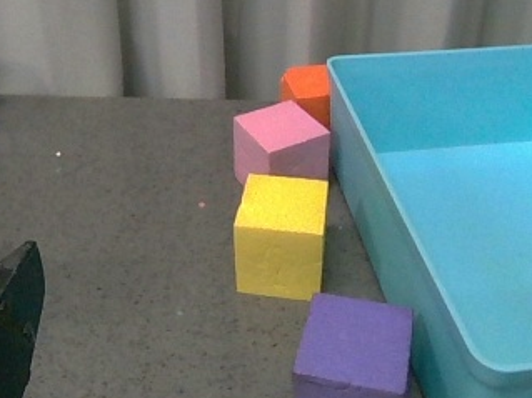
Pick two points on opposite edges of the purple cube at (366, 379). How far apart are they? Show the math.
True size ~ 5.8 cm
Edge pixels: (293, 374), (408, 382)
Apparent size = sqrt((408 - 293)**2 + (382 - 374)**2) = 115 px
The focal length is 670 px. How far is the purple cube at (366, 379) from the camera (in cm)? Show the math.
Distance = focal length * true size / apparent size = 670 * 5.8 / 115 = 33.8 cm
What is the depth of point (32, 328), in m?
0.10
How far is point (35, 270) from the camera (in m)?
0.10
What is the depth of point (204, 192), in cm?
57.3
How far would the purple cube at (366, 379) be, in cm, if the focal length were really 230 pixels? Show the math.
Distance = focal length * true size / apparent size = 230 * 5.8 / 115 = 11.6 cm
